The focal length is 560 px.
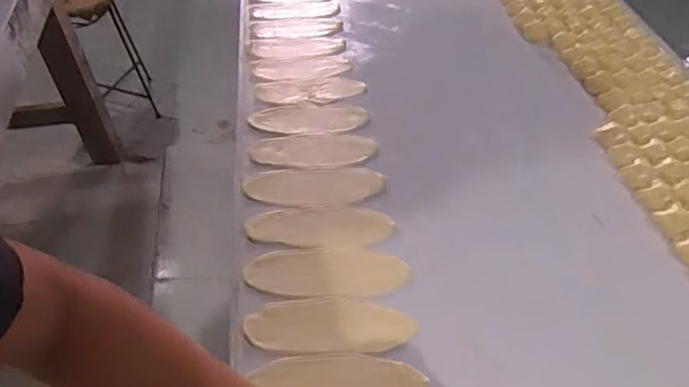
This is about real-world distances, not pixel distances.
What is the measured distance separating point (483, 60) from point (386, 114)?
0.760ft

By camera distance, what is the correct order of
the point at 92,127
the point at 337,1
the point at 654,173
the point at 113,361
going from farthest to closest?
1. the point at 92,127
2. the point at 337,1
3. the point at 654,173
4. the point at 113,361

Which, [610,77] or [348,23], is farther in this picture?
[348,23]

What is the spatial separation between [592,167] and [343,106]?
1.298ft

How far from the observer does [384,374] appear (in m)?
0.627

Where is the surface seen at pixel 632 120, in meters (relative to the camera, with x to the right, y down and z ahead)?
(0.442, -0.113, 0.917)

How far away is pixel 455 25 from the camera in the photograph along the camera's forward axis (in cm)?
115.2

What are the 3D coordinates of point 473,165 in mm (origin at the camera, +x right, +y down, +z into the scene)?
(201, -44, 907)

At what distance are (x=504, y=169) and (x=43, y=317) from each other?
69.7 cm

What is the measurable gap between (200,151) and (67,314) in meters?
1.747

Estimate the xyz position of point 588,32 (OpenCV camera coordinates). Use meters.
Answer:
(0.454, -0.304, 1.100)

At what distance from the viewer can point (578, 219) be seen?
0.820 meters

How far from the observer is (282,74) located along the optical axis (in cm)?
102.2

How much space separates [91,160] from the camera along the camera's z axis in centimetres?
199.3

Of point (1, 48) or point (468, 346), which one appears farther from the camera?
point (1, 48)

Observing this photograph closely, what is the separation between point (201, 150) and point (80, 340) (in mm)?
1751

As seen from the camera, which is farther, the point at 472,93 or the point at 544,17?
the point at 544,17

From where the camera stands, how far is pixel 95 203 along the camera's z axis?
1968 mm

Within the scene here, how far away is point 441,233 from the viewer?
31.99 inches

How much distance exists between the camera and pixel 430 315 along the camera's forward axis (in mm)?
755

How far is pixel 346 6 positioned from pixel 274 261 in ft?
2.344

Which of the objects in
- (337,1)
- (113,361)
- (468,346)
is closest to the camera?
(113,361)

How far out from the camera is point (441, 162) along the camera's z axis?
0.913 meters
